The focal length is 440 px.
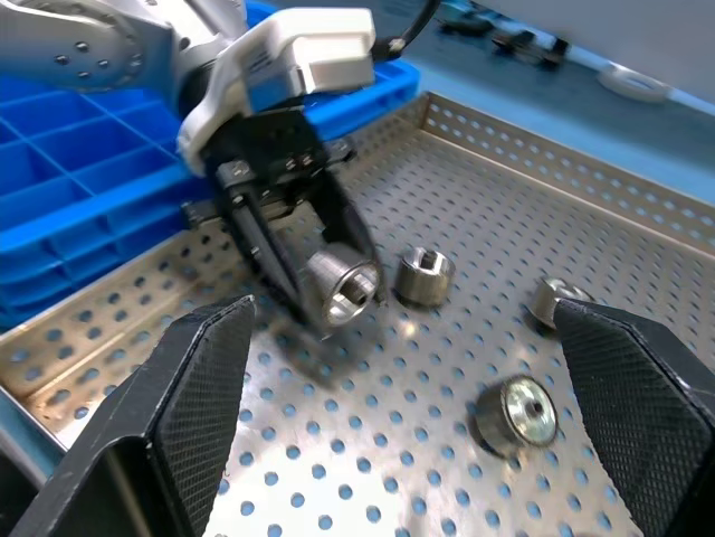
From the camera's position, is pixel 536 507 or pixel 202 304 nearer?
pixel 536 507

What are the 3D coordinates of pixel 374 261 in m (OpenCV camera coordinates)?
(0.013, -0.004, 0.230)

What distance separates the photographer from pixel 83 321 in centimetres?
20.9

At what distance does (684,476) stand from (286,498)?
0.516 ft

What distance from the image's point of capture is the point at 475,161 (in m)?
0.41

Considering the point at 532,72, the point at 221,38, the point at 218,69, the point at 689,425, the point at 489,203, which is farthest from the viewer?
the point at 532,72

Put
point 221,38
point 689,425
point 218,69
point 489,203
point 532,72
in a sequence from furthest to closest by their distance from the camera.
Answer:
point 532,72 > point 489,203 > point 221,38 > point 218,69 > point 689,425

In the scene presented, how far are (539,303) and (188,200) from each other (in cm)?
21.8

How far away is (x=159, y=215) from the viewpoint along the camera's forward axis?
23.9 cm

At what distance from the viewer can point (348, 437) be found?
20.5cm

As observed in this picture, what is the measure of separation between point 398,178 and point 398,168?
0.02 metres

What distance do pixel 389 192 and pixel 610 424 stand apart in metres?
0.29

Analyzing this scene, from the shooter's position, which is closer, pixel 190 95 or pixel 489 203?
pixel 190 95

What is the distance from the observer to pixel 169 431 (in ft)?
0.20

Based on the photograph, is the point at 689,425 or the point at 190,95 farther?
the point at 190,95

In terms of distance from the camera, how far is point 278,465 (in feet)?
0.63

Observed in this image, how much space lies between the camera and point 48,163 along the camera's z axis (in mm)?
284

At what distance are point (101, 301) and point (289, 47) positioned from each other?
0.15 m

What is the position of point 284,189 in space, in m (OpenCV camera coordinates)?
(-0.035, -0.043, 0.236)

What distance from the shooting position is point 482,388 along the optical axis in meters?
0.24

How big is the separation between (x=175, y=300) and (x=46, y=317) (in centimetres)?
6.7

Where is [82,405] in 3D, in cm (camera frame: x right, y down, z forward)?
(-12.5, 6.3, 20.3)

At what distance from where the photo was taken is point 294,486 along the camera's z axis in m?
0.19
